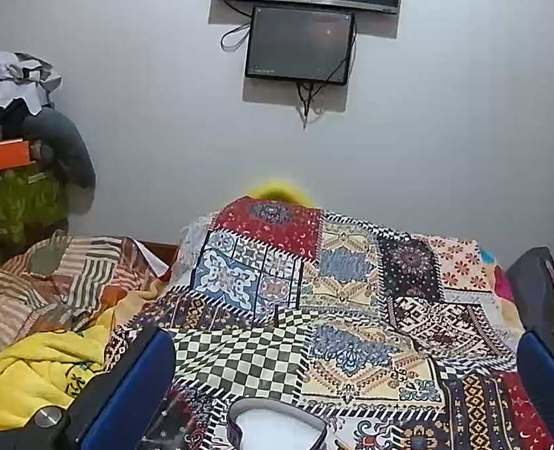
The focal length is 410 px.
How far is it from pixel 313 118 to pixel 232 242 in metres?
0.90

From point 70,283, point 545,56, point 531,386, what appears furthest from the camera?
point 545,56

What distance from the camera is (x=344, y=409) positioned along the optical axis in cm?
42.7

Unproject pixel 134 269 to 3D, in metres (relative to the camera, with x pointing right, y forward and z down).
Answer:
(-0.411, 1.117, 0.126)

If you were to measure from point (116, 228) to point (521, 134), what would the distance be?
6.182 ft

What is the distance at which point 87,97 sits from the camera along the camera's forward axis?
5.426 feet

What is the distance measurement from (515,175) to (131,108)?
1.71m

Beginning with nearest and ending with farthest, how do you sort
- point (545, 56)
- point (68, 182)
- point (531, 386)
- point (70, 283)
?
point (531, 386), point (70, 283), point (545, 56), point (68, 182)

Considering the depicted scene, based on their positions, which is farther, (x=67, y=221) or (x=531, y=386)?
(x=67, y=221)

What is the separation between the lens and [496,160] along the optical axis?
5.076ft

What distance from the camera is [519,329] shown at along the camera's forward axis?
29.98 inches

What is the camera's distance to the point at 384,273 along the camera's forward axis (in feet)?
2.86

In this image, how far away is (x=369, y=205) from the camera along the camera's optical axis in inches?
66.23

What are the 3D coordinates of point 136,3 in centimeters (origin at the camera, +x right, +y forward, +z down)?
(-64.6, 151.2, -93.9)

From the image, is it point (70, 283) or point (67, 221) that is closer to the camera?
point (70, 283)

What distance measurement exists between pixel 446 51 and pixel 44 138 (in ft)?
5.51

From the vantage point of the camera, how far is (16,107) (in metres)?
1.34

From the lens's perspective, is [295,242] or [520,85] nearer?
[295,242]

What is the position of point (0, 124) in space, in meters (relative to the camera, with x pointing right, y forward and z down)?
(-1.111, 1.304, -0.376)

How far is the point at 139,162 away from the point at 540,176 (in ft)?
5.89

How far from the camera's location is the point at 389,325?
26.62 inches

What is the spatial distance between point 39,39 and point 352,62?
149.9cm

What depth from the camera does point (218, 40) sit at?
1534 millimetres
